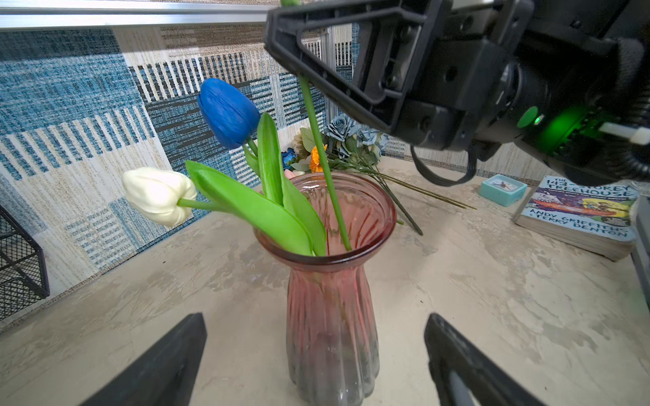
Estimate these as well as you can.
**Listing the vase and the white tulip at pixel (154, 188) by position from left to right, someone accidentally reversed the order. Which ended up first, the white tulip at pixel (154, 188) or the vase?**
the vase

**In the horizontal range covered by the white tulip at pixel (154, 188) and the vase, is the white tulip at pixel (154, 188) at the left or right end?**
left

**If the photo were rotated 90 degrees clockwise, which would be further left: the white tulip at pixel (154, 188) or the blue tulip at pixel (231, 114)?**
the white tulip

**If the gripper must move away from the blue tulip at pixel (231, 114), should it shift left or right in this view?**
right

